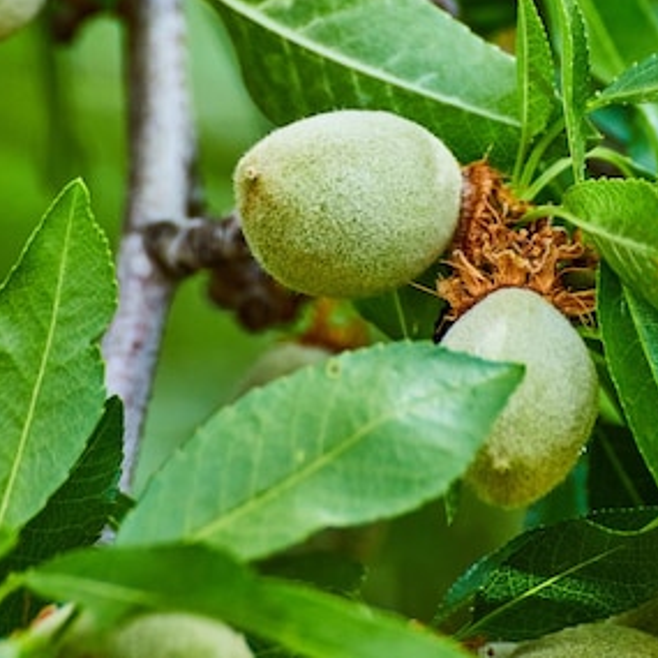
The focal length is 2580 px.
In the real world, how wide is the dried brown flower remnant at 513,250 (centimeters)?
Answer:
1.5 centimetres.
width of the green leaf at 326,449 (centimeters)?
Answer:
1.6 centimetres.
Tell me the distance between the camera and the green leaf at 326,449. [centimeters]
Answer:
25.4 centimetres.
